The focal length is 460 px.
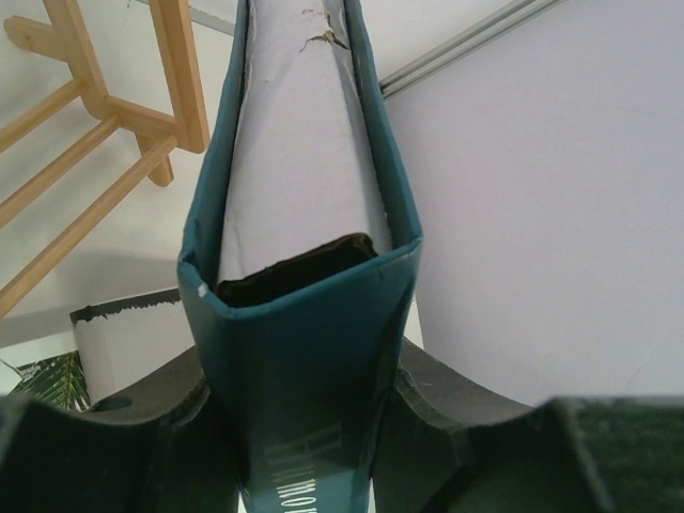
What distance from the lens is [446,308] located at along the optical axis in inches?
34.21

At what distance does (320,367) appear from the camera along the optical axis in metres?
0.076

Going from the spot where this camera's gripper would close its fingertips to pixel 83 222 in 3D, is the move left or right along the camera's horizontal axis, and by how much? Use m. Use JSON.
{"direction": "left", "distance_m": 0.206}

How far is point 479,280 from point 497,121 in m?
0.275

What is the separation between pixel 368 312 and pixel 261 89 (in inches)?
2.13

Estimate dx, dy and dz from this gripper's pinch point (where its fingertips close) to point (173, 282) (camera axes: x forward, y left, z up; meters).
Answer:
(0.363, 0.181, -0.012)

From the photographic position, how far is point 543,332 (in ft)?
2.465

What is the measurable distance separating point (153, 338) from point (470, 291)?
587 mm

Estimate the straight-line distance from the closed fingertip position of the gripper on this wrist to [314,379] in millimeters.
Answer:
72

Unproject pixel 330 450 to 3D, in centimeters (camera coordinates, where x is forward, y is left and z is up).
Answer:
(9.6, 0.3, -4.1)

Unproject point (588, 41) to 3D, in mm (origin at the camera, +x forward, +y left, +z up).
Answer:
(705, -366, 321)

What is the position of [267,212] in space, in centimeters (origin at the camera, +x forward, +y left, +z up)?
(7.9, 1.3, 0.8)

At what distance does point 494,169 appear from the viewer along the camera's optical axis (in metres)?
0.805

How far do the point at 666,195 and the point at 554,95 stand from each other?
0.725 ft

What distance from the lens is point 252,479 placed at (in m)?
0.100

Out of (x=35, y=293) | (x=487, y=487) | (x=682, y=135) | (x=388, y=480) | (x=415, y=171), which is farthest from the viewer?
(x=415, y=171)

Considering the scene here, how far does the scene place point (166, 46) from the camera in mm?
368

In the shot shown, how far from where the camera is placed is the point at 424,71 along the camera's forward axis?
88.0 centimetres

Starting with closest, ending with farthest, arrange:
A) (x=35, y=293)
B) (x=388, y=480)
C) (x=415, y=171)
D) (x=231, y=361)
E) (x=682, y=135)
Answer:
1. (x=231, y=361)
2. (x=388, y=480)
3. (x=35, y=293)
4. (x=682, y=135)
5. (x=415, y=171)

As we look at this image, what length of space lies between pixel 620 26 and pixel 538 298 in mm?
413

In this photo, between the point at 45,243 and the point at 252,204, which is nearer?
the point at 252,204

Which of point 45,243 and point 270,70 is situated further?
point 45,243

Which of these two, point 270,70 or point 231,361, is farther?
point 270,70

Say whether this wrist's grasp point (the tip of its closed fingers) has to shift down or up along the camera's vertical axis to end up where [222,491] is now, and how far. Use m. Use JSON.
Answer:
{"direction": "down", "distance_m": 0.027}

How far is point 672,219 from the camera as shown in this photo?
639mm

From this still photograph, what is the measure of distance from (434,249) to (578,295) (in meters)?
0.259

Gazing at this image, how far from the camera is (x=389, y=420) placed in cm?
8.9
